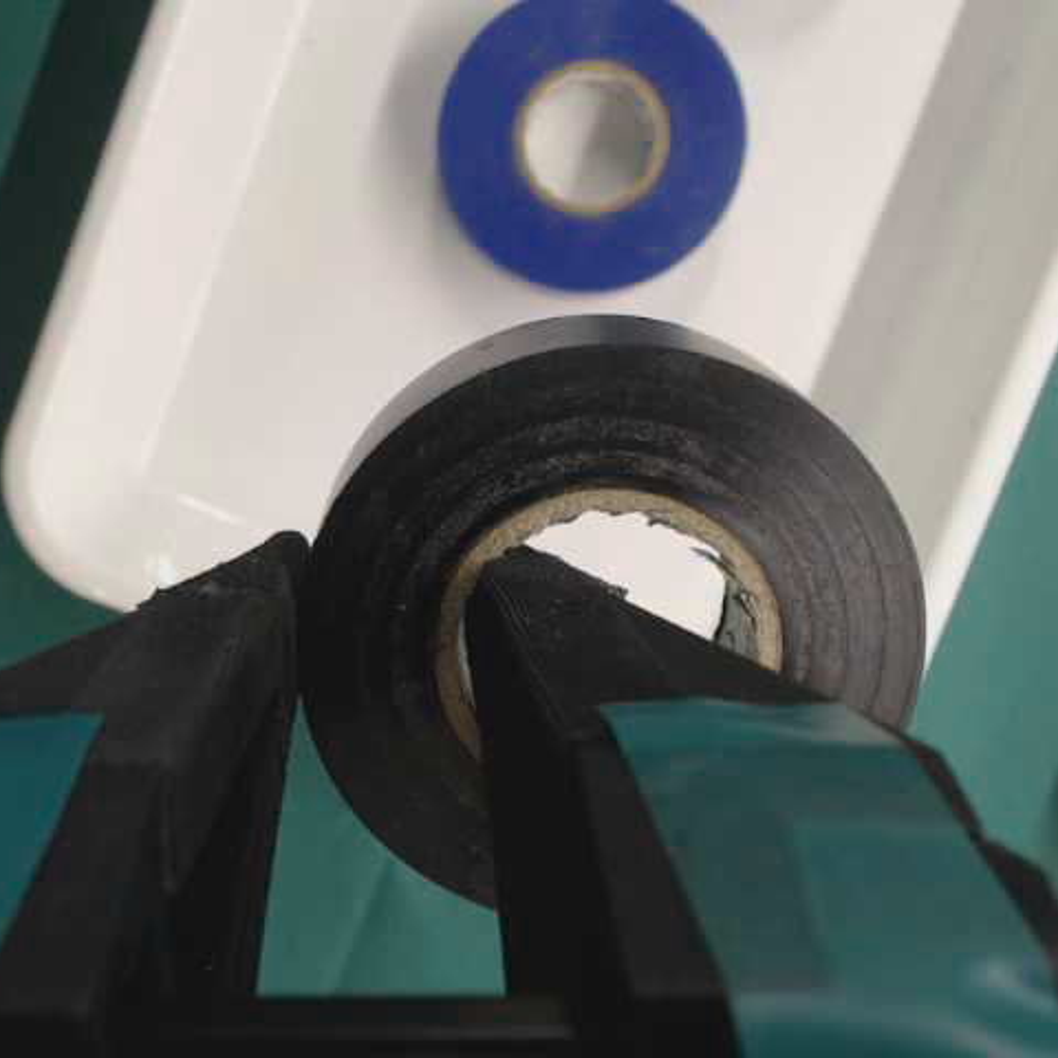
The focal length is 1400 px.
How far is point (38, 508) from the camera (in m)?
0.333
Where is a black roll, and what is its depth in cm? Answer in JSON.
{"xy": [567, 406], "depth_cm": 14.1}
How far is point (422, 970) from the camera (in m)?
0.385
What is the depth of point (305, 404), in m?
0.372
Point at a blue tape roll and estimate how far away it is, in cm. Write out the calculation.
Position in the image: (532, 236)
Edge pixels: (439, 145), (743, 145)
Size in the image = 743 - 439 = 304 px
True size ≈ 7.4 cm
Depth = focal length × true size / size in the image = 1400 × 7.4 / 304 = 34.1 cm
